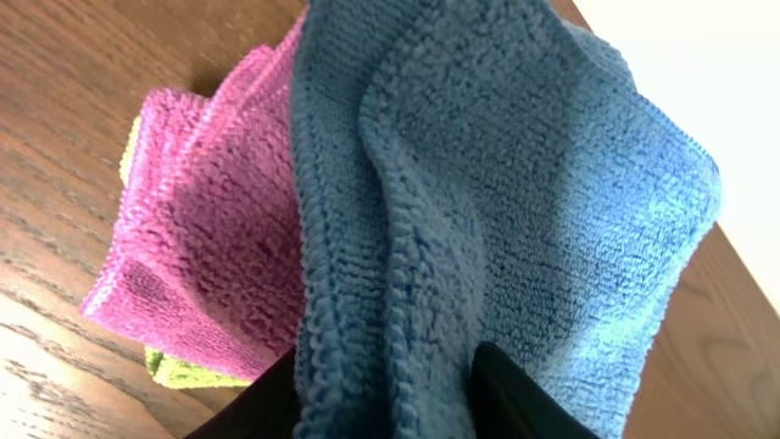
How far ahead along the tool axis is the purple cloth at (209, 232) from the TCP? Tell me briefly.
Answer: 2.4 centimeters in the pointing direction.
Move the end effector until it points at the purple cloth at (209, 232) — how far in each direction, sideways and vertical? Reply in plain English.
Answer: 4.9 centimeters to the left and 2.2 centimeters up to line up with the purple cloth at (209, 232).
